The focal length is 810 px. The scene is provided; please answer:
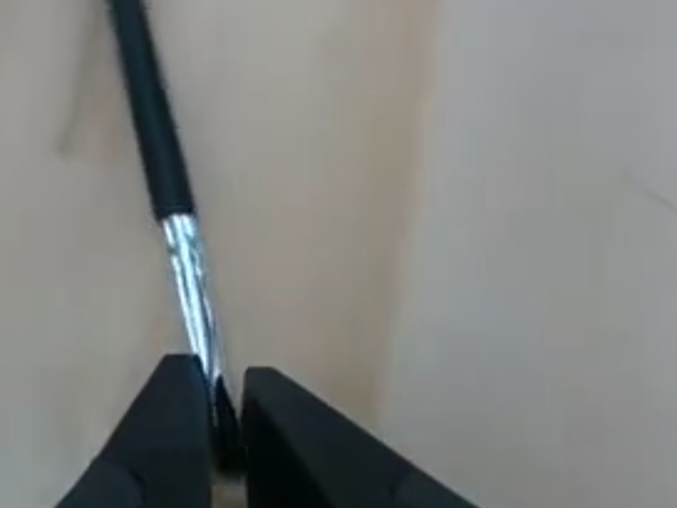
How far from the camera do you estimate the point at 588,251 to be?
9.7 cm

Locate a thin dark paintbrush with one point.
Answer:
(130, 48)

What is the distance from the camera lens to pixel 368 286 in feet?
0.304

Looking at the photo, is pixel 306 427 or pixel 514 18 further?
pixel 514 18

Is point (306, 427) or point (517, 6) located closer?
point (306, 427)

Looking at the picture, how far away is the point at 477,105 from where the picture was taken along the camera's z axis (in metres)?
0.099

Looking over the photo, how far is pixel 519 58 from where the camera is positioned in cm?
10.1

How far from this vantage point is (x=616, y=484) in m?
0.091

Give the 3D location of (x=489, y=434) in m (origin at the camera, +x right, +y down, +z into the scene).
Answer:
(0.015, 0.019, 0.090)

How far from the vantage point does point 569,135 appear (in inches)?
3.93

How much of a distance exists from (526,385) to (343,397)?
0.065ft

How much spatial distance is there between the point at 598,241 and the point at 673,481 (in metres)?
0.026

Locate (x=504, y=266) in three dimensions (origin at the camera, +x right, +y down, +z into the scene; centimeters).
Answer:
(1.8, 0.1, 9.5)

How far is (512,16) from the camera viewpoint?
0.103m

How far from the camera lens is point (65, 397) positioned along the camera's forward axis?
0.086 meters

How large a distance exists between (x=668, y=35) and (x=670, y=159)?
0.051ft
